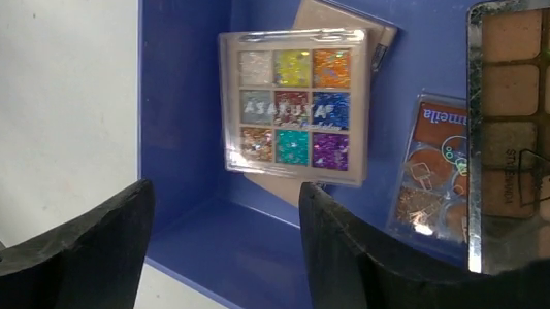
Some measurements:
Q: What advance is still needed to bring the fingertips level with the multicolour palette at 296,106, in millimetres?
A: 57 millimetres
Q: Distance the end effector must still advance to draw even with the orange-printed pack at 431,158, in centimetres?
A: 2.8 centimetres
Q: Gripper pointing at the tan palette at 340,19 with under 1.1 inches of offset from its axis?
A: no
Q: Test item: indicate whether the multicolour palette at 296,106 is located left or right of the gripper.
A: right
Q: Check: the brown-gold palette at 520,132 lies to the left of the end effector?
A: no
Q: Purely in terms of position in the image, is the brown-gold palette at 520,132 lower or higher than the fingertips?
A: higher
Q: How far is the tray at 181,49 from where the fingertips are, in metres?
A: 0.077 metres
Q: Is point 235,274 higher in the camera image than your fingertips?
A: no
